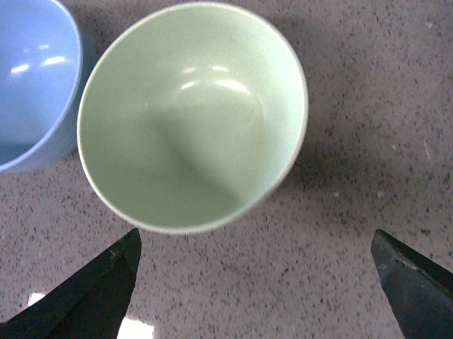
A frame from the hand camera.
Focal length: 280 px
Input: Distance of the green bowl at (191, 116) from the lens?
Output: around 0.213 metres
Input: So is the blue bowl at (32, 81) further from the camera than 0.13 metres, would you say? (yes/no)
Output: yes
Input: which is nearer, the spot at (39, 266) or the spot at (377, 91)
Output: the spot at (377, 91)
